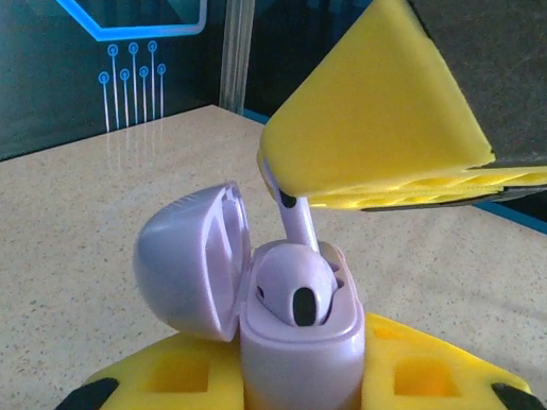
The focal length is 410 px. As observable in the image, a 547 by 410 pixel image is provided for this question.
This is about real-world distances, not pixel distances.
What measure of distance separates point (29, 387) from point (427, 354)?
0.316 meters

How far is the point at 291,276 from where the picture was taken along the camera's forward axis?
0.211ft

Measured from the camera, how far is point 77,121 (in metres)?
0.615

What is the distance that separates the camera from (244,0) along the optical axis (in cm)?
75.0

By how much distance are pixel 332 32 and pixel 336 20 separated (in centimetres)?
2.0

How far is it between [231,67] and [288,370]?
0.813m

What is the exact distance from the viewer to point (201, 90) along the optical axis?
31.48 inches

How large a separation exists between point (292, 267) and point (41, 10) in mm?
592

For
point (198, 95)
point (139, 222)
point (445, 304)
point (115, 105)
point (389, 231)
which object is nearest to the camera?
point (445, 304)

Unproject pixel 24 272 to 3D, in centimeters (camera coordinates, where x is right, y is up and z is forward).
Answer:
(-22.4, -6.1, 38.7)

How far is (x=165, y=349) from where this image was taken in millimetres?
72

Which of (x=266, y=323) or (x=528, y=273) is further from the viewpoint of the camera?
(x=528, y=273)

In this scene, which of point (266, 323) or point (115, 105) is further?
point (115, 105)

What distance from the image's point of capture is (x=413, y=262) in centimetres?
47.0

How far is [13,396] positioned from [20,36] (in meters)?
0.420

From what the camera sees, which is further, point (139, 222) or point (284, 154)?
point (139, 222)

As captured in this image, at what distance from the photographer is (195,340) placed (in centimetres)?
7.5

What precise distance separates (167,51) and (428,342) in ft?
2.353

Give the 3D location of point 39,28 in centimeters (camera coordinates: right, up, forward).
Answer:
(-29.3, 22.2, 52.1)

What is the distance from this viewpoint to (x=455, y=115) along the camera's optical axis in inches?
2.54

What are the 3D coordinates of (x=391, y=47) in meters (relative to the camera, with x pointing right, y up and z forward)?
(0.020, 0.026, 0.067)

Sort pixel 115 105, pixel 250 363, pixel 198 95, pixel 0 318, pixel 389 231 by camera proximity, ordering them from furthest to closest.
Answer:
pixel 198 95 > pixel 115 105 > pixel 389 231 > pixel 0 318 > pixel 250 363

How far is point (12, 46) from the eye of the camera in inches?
19.88
